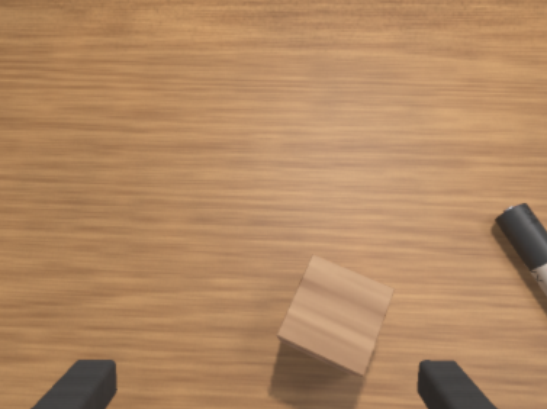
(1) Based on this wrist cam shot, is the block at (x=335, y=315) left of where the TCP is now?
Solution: no
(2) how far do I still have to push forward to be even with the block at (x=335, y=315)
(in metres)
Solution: 0.036 metres
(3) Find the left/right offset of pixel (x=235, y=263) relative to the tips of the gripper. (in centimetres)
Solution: left by 1.6 centimetres
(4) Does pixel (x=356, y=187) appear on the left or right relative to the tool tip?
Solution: right
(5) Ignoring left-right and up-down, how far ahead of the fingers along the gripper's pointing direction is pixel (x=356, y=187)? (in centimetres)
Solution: 9.4 centimetres
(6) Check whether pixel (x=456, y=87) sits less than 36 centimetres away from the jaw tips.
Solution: yes
